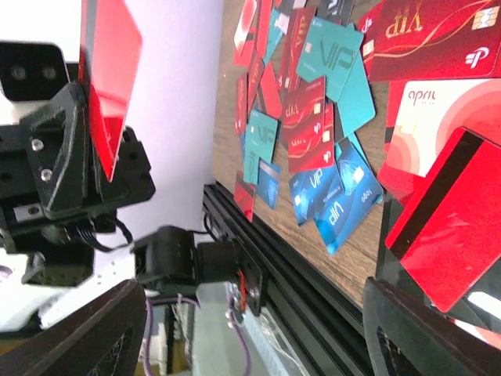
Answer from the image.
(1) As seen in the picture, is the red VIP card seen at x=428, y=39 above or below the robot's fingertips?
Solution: above
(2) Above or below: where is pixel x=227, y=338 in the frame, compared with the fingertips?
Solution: below
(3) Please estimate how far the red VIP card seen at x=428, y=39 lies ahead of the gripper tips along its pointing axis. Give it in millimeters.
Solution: around 127 millimeters
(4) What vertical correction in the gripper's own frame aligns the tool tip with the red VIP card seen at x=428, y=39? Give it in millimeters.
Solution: up by 75 millimeters
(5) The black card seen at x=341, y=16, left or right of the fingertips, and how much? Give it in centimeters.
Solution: right by 7.3 centimeters
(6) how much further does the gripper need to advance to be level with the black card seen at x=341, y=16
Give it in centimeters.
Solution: around 21.9 centimeters
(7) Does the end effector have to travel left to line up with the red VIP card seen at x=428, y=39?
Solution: no
